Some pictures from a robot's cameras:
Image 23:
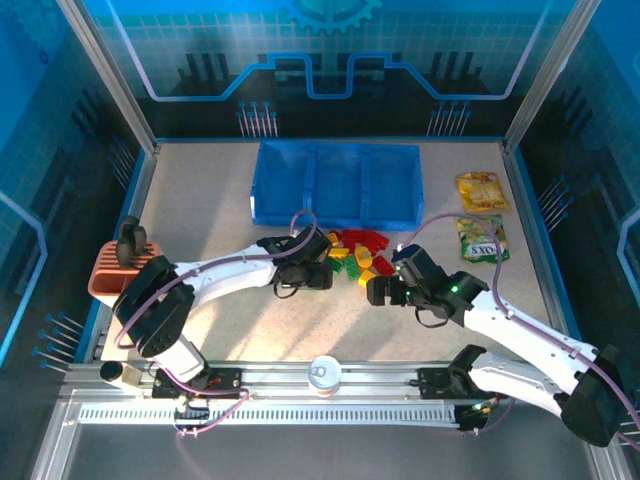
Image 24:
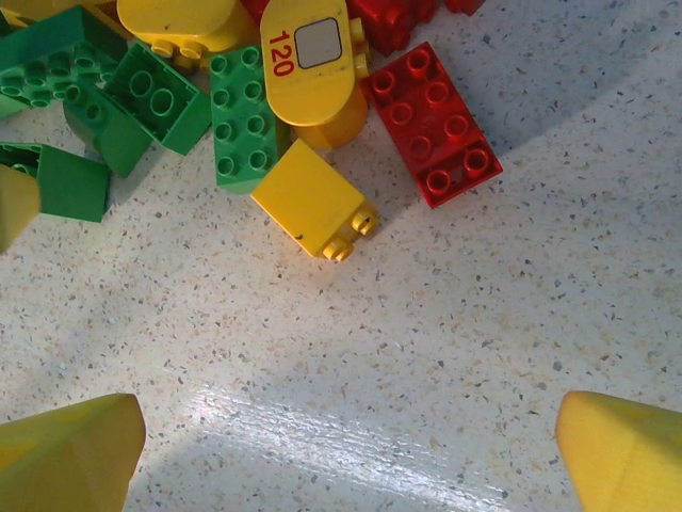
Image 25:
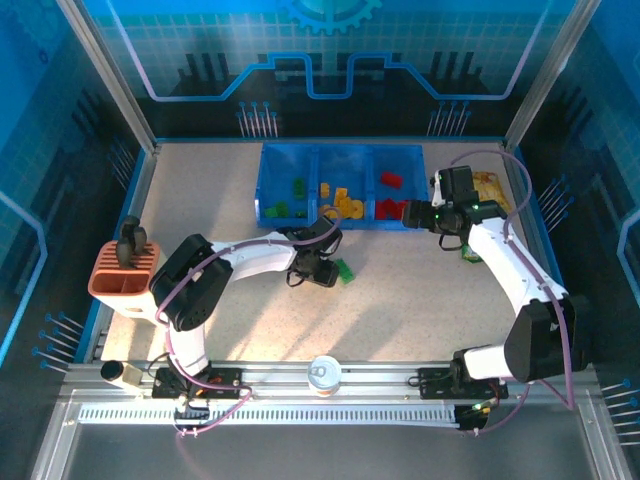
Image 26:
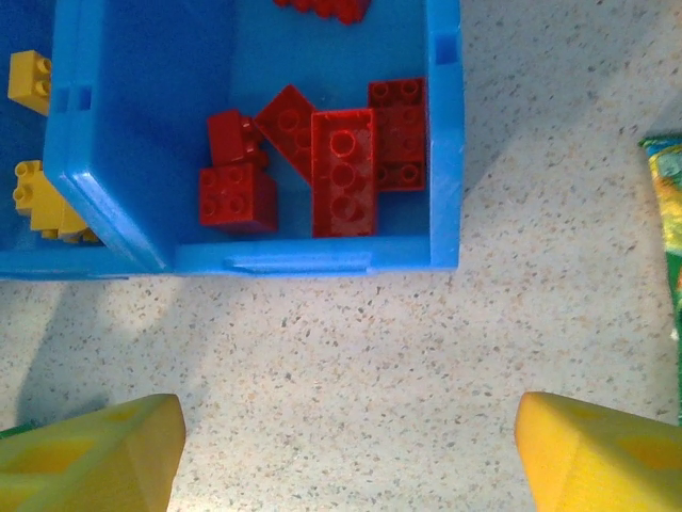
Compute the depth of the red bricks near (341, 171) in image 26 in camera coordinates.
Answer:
220 mm.
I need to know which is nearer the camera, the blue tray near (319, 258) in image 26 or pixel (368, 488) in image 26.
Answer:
The blue tray near (319, 258) in image 26.
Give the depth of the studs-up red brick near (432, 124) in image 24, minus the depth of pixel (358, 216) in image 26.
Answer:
-48 mm.
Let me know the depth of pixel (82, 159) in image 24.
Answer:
208 mm.
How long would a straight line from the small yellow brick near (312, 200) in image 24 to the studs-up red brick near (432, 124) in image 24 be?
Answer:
58 mm.
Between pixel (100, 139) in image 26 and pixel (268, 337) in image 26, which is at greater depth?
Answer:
Pixel (268, 337) in image 26.
